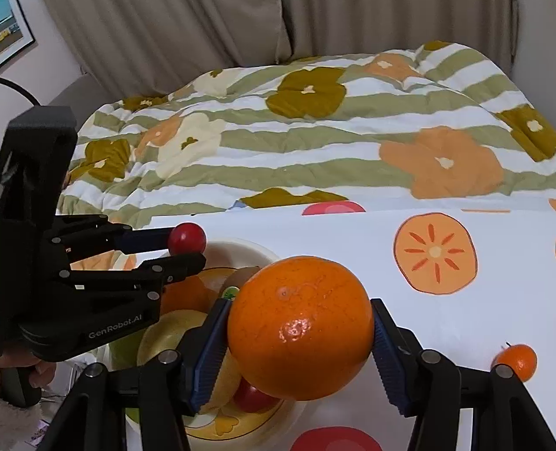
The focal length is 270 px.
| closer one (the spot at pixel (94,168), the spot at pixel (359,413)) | spot at pixel (359,413) |
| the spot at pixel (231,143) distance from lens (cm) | 69.0 |
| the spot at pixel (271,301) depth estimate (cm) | 9.5 |
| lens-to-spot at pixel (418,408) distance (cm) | 5.7 |
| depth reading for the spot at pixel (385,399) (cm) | 15.2 |
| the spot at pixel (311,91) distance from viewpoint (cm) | 72.9 |
